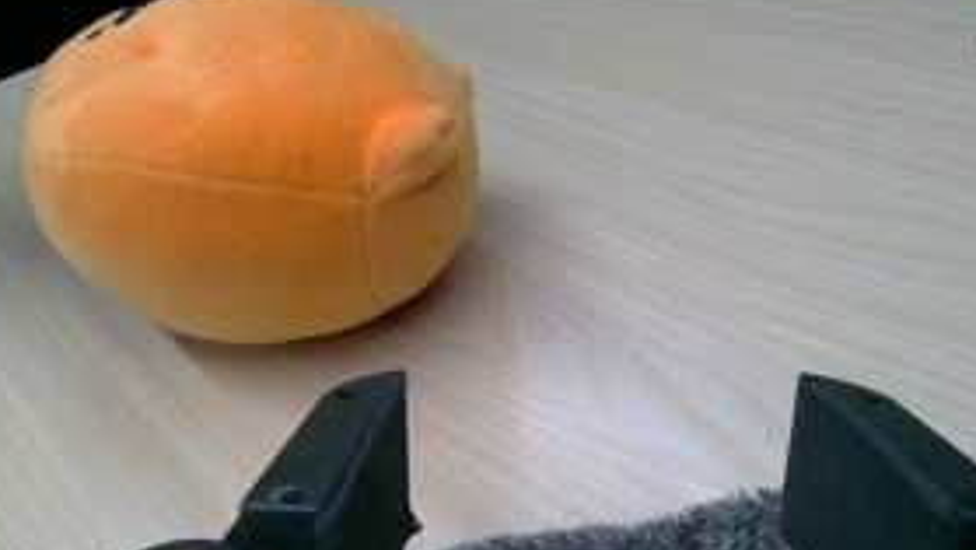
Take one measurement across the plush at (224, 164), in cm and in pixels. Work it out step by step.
True size ~ 13.1 cm
Edge pixels: (22, 164), (477, 164)
Size in pixels = 477 - 22 = 455 px
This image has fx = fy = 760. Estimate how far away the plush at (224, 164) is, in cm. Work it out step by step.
Distance from the camera = focal length * true size / size in pixels = 760 * 13.1 / 455 = 21.9 cm
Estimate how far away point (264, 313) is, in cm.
23.1
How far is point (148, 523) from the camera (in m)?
0.223
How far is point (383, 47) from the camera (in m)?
0.218
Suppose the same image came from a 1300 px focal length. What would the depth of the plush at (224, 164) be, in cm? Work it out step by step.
Distance from the camera = focal length * true size / size in pixels = 1300 * 13.1 / 455 = 37.4 cm
